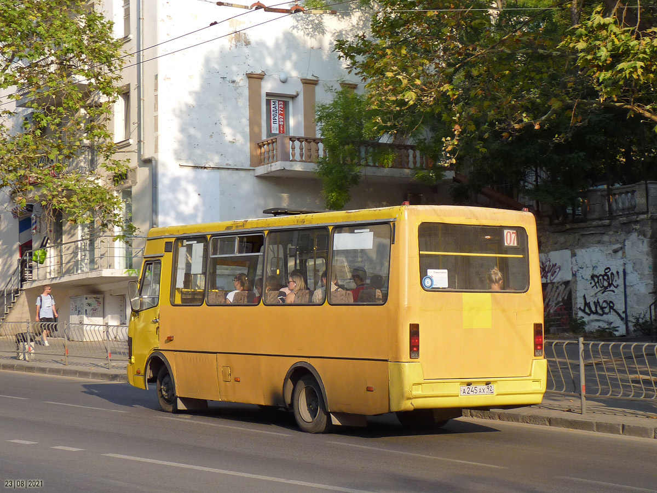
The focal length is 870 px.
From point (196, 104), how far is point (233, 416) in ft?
57.3

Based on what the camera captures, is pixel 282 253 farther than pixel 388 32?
No

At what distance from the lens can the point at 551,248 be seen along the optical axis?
87.1ft

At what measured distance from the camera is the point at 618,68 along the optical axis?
12367mm

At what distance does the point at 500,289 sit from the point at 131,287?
583 centimetres

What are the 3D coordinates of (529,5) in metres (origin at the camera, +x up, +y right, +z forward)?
(6.51, 5.44, 23.45)

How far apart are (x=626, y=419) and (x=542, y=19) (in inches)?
516

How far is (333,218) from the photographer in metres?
10.4

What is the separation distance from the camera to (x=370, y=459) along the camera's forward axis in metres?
8.57

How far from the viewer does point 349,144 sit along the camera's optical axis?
1035 inches

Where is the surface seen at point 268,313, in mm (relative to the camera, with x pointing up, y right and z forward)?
(-860, -776, 11117)

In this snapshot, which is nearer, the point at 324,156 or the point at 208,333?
the point at 208,333

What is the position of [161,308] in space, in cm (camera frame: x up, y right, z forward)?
(-92, -248, 1289)

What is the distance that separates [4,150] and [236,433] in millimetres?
18679

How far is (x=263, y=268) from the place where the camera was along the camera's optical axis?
1122 centimetres

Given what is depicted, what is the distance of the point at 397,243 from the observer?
31.6ft

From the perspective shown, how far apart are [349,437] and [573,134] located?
53.7ft

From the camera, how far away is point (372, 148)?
2695cm

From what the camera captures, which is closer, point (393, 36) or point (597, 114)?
point (393, 36)

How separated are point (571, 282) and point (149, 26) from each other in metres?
15.6

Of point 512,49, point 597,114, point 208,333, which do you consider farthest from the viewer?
point 597,114

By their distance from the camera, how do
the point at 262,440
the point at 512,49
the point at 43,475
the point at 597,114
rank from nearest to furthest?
the point at 43,475, the point at 262,440, the point at 512,49, the point at 597,114

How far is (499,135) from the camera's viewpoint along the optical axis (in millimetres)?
24422
